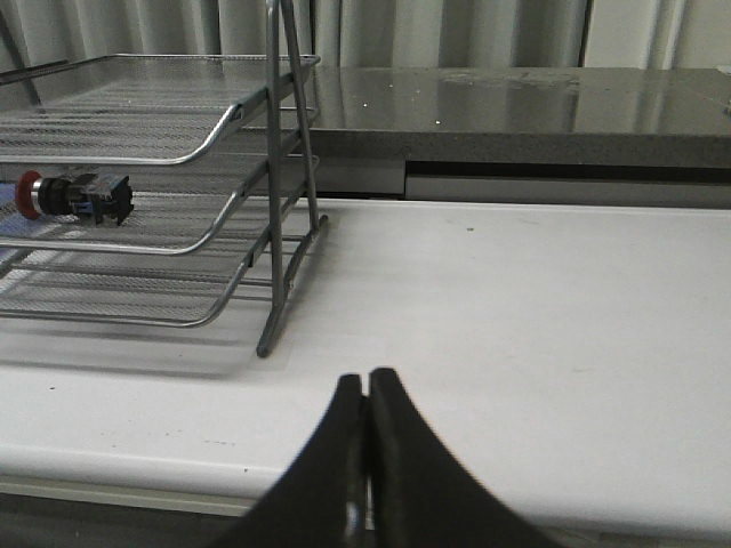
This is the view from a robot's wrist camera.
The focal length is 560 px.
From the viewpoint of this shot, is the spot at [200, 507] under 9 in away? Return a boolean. False
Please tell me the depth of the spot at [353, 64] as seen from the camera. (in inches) 50.6 in
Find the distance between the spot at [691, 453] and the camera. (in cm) 35.4 cm
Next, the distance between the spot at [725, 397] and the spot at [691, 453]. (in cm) 7.2 cm
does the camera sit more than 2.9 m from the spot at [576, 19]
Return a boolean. False
